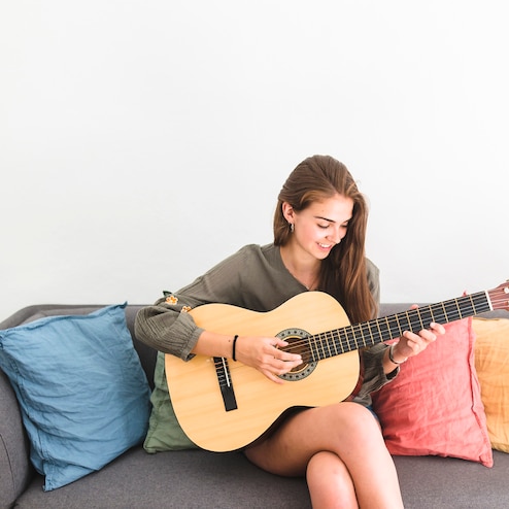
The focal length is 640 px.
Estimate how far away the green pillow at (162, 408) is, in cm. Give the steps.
Edge pixels: (158, 352), (192, 448)
True size ≈ 30.5 cm
Size in pixels = √((192 - 158)² + (448 - 352)²) = 102 px
Depth = focal length × true size / size in pixels = 640 × 30.5 / 102 = 191.4 cm
